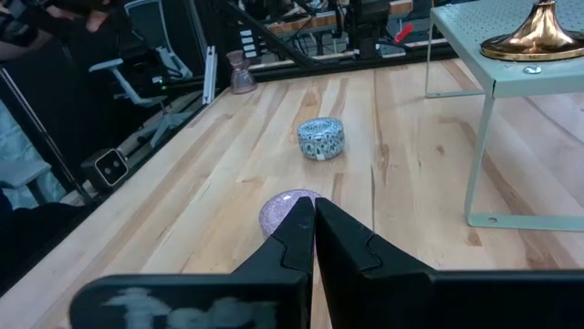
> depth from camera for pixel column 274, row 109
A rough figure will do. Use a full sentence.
From where the picture was taken, pixel column 274, row 109 is about 23 inches away.
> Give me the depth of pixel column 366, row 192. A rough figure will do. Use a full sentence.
The distance between the lens and pixel column 366, row 192 is 13 inches.
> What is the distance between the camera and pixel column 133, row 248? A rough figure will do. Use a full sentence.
The z-distance from the camera to pixel column 133, row 248 is 13 inches.
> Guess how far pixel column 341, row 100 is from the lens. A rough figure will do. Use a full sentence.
Measured from the camera, pixel column 341, row 100 is 22 inches away.
